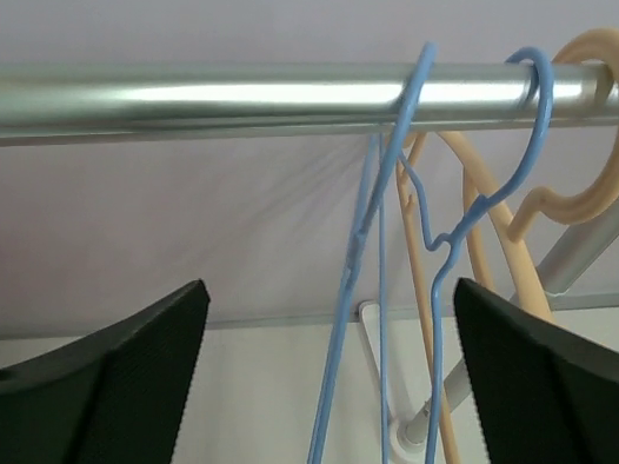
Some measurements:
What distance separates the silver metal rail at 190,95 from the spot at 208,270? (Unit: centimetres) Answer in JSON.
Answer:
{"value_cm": 44.7}
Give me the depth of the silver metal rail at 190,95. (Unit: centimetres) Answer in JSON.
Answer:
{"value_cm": 11.8}
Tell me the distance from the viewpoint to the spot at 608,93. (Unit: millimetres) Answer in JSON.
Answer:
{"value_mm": 139}
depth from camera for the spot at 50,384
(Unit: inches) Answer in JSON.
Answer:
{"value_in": 2.8}
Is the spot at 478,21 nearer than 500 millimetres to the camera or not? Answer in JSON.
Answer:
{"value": true}
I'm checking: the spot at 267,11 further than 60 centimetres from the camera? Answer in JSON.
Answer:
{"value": false}
